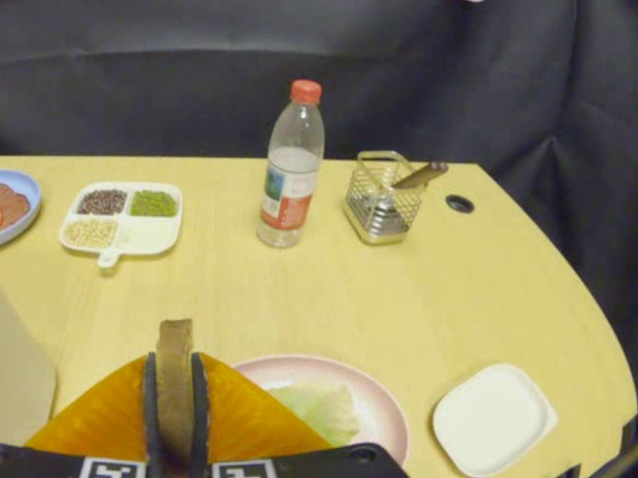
Checking: how far is the spot at pixel (402, 237) from my camera right now? Reply in plain English.

The scene depth at the spot at pixel (402, 237) is 573 mm.

How far does the camera sit from the spot at pixel (267, 362)? Reply in plain English.

Relative to the camera, the spot at pixel (267, 362) sits at a depth of 343 mm.

the spot at pixel (265, 384) further than 400 mm from cam

no

Need depth of the spot at pixel (219, 351) from the camera. Reply in plain English.

The distance from the camera to the spot at pixel (219, 351) is 372 mm.

The spot at pixel (68, 104) or the spot at pixel (306, 319), which one's closer? Reply in plain English.

Between the spot at pixel (68, 104) and the spot at pixel (306, 319), the nearer to the camera turns out to be the spot at pixel (306, 319).

distance from camera to the spot at pixel (476, 292)? Reply in plain English.

The spot at pixel (476, 292) appears at a camera distance of 516 mm.

